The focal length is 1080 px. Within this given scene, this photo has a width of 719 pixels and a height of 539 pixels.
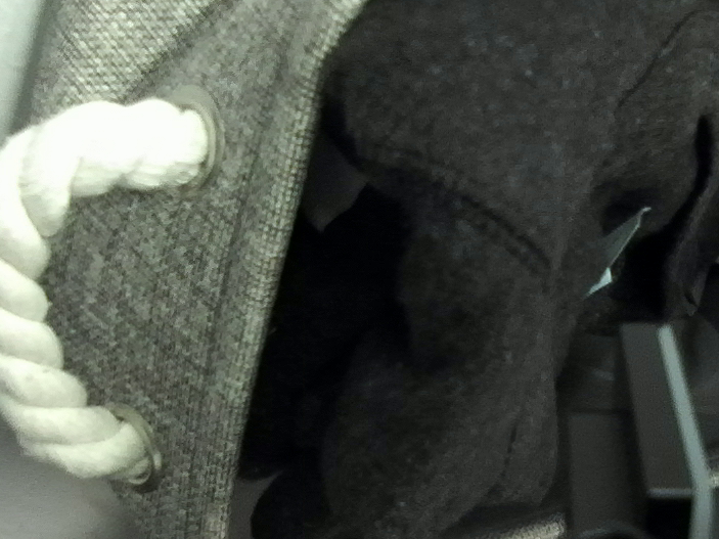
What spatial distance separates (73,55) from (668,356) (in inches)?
7.20

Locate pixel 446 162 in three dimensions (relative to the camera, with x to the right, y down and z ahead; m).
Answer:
(0.015, -0.018, 0.187)

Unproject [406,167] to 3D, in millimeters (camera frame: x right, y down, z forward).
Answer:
(9, -17, 189)

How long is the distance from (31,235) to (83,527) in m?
0.20

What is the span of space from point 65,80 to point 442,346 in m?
0.12

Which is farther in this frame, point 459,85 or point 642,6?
point 642,6

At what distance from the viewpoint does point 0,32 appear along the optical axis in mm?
289

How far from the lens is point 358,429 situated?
0.22 m

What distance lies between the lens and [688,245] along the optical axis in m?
0.34

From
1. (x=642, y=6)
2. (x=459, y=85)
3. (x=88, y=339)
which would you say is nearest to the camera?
(x=459, y=85)

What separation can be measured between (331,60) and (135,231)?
63mm

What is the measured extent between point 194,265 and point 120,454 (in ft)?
0.18

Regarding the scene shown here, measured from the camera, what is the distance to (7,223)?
0.22m

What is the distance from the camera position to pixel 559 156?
19.5 centimetres

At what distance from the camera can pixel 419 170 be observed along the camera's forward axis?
0.19m

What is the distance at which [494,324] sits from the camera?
0.19 m

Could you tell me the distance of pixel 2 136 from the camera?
0.30 metres

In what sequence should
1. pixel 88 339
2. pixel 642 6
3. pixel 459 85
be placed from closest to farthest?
pixel 459 85, pixel 642 6, pixel 88 339

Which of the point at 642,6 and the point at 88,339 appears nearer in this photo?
the point at 642,6

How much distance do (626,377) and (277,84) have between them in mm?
104

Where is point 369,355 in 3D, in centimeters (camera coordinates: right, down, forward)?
(0.2, 1.7, 22.0)

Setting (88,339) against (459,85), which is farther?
(88,339)

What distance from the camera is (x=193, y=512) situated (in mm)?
250
